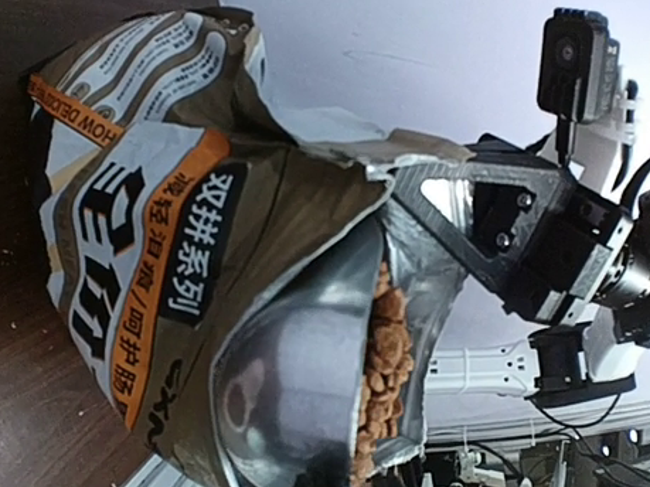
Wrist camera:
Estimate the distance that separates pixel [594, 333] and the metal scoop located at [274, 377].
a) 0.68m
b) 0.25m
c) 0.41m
c)
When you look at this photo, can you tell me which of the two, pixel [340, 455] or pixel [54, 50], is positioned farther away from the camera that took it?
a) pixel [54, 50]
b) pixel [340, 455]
a)
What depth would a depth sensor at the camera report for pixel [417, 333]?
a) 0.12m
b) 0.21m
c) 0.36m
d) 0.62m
b)
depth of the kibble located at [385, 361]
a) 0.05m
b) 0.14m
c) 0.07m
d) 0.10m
b)
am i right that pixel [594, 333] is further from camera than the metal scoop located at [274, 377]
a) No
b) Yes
b)
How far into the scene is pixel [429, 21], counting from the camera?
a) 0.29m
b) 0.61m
b)
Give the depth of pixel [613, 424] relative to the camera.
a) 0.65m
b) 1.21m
a)
